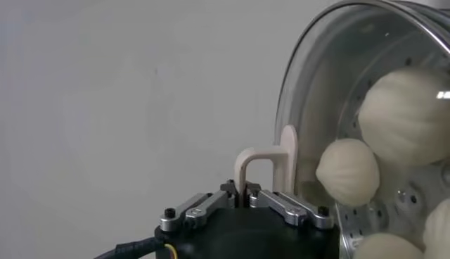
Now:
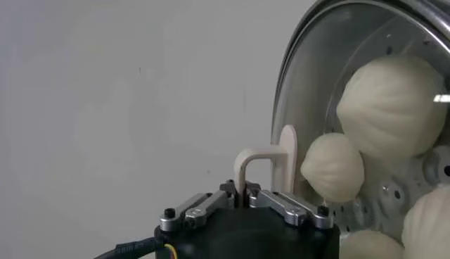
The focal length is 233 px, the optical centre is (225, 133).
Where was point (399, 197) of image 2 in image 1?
[415, 201]
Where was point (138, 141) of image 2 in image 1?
[151, 140]
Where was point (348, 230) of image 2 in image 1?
[361, 233]
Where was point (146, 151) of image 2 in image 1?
[159, 150]
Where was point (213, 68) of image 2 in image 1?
[228, 72]
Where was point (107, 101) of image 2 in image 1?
[124, 100]
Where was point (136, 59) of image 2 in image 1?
[153, 60]
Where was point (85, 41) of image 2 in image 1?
[105, 41]
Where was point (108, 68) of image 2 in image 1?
[126, 68]
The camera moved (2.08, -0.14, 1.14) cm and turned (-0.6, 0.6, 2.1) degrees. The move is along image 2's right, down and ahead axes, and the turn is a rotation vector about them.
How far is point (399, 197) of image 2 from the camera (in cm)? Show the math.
Match in image 1: (415, 201)
Lens distortion: small
Without the rotation = (415, 201) rotated by (0.6, -0.6, -2.1) degrees = (413, 191)
Parallax in x = 413 - 399 = 14 px
Pixels from centre = 413 - 225 = 188 px
Depth = (focal length * move right - pixels from centre * move ahead) / parallax = (233 * 2.08 - 188 * 1.14) / 14 = (484.64 - 214.32) / 14 = 270.32 / 14 = 19.3 cm
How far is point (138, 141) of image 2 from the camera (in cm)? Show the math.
Match in image 1: (151, 140)
Lens distortion: small
Without the rotation = (151, 140) rotated by (0.6, -0.6, -2.1) degrees = (149, 140)
Parallax in x = 149 - 138 = 11 px
Pixels from centre = 149 - 225 = -76 px
Depth = (focal length * move right - pixels from centre * move ahead) / parallax = (233 * 2.08 - (-76) * 1.14) / 11 = (484.64 - (-86.64)) / 11 = 571.28 / 11 = 51.9 cm
